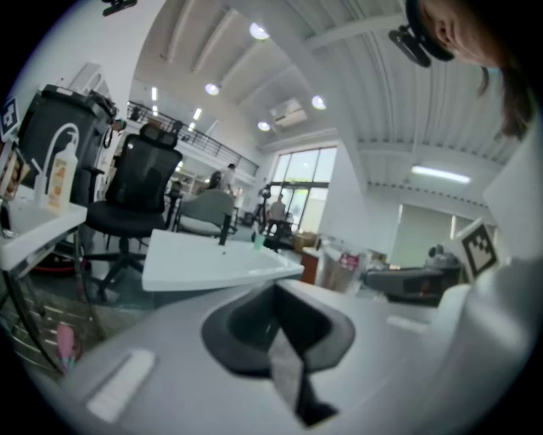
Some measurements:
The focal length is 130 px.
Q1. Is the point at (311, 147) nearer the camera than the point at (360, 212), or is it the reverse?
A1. point at (360, 212)

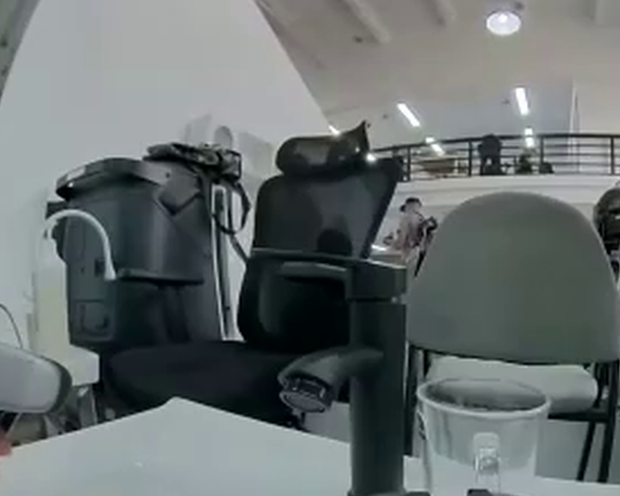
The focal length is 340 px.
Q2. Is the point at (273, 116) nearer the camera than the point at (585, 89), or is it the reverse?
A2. point at (273, 116)

